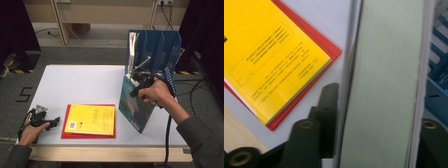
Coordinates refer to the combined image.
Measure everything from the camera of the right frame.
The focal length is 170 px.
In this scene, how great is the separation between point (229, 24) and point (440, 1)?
30.7 cm

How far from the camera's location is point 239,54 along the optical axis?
280mm

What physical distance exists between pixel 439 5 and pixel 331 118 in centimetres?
17.9

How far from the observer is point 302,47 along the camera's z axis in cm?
27.2

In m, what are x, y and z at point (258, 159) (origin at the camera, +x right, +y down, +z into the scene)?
(-0.027, 0.027, 0.061)

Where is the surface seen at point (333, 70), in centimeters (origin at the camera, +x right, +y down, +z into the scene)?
(-0.4, -2.3, 29.2)

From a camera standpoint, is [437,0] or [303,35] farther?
[303,35]

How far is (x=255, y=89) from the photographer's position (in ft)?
0.89

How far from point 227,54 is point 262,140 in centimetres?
15.2

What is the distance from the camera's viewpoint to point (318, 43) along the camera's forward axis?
0.956 ft

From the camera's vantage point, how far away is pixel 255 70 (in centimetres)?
27.4

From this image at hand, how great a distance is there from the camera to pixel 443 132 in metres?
0.07

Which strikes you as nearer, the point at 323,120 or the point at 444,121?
the point at 323,120

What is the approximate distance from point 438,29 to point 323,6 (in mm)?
203

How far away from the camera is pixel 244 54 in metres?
0.28

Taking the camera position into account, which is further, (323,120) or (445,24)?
(445,24)

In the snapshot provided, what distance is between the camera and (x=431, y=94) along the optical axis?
0.698 ft
